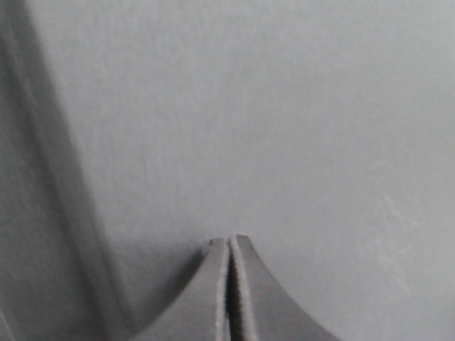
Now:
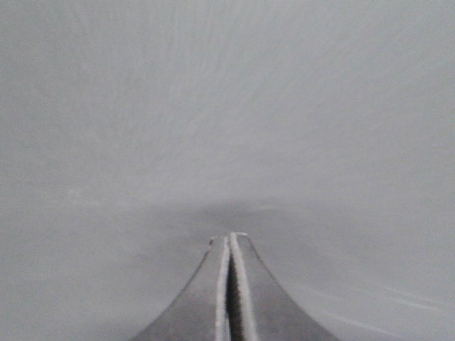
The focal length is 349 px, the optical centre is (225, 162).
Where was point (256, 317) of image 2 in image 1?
on the gripper
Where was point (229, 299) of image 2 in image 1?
on the gripper
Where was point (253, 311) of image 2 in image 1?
on the gripper
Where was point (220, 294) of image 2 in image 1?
on the gripper
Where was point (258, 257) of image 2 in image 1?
on the gripper
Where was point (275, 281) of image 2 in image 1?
on the gripper
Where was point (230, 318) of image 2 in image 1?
on the gripper
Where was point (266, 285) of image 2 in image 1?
on the gripper
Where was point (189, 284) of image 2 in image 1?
on the gripper
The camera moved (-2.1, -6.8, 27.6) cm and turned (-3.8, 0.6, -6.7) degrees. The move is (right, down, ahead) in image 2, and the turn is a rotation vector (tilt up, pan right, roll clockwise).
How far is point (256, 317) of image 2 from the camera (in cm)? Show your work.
Same point in image 1: it moves with the camera, so can't triangulate
Depth ≈ 6.8 cm
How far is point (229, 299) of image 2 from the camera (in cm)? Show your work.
Same point in image 1: it moves with the camera, so can't triangulate
Depth ≈ 8.9 cm
